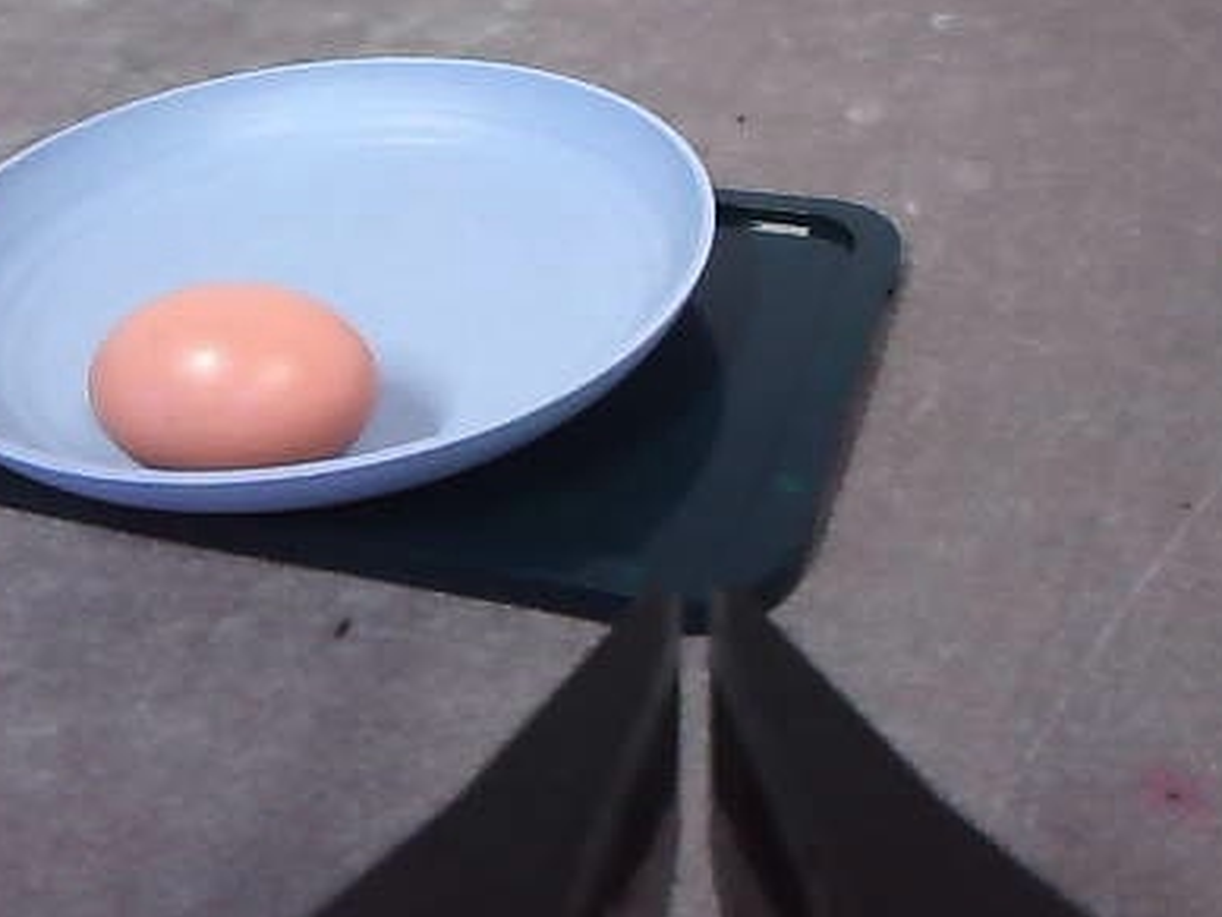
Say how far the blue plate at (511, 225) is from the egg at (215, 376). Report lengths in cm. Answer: 12.3 cm.
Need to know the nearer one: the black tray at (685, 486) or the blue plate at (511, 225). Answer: The black tray.
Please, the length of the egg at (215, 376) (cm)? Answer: 5.8 cm.
